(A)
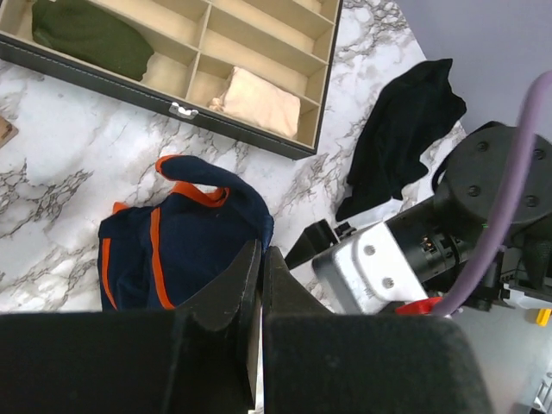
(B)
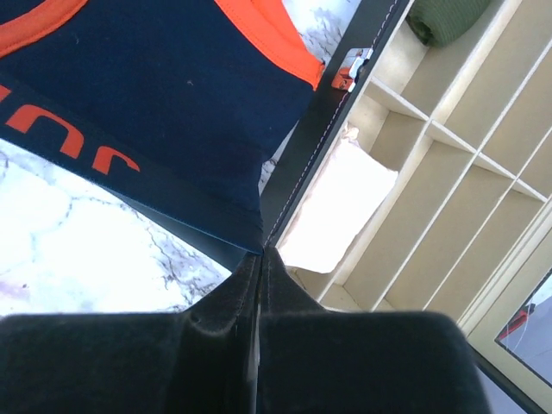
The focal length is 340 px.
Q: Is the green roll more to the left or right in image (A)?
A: Left.
